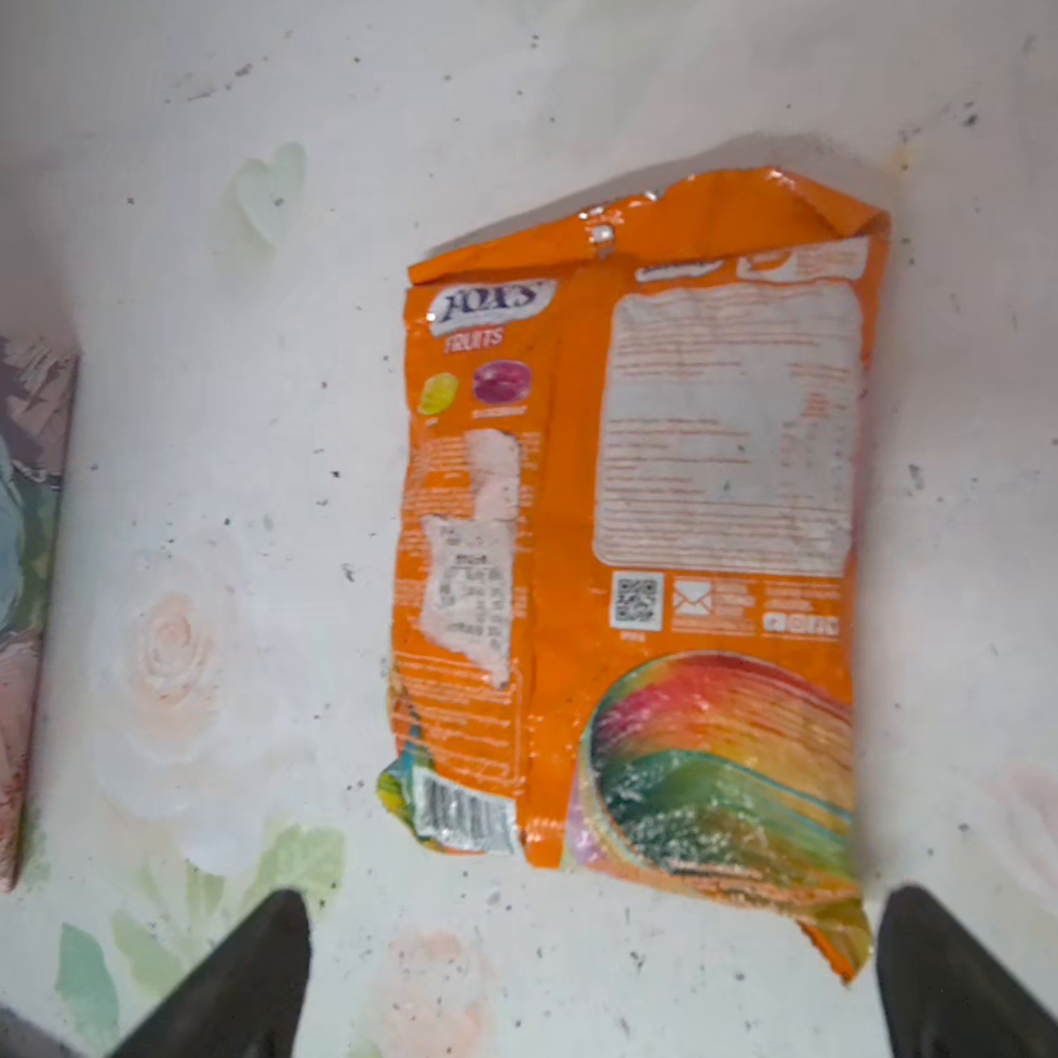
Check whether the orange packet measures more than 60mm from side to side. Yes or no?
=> yes
